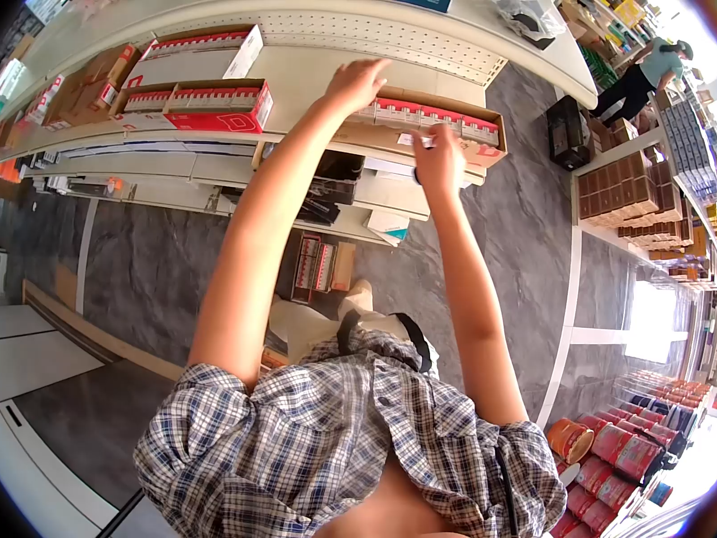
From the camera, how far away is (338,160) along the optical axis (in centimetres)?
78.4

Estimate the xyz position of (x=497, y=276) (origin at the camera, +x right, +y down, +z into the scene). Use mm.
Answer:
(838, 49, 1502)

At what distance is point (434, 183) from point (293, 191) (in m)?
0.196

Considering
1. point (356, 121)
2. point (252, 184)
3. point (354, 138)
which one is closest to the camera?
point (252, 184)

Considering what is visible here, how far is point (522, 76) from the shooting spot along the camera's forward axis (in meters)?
1.862

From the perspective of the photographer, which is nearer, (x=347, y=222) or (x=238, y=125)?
(x=238, y=125)

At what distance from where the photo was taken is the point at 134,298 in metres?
1.310

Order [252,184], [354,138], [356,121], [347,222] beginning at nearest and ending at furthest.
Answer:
[252,184] < [356,121] < [354,138] < [347,222]

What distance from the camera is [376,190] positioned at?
2.924 ft

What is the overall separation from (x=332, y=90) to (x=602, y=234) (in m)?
2.338

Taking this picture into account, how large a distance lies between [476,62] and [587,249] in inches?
77.35

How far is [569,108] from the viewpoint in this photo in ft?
4.464

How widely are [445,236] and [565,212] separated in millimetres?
1953

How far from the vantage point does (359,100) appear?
1.144ft

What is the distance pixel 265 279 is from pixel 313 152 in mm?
177

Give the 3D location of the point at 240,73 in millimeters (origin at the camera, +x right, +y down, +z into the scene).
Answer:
(-262, -429, 452)

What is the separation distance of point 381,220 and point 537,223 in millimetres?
1175

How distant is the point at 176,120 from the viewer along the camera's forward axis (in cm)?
41.9

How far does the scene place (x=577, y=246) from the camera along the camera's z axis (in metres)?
1.591

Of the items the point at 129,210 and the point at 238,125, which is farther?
the point at 129,210

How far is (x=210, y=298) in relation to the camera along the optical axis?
237 mm

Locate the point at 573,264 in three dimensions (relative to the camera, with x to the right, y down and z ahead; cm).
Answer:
(164.2, -1.9, 161.9)

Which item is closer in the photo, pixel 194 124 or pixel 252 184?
pixel 252 184
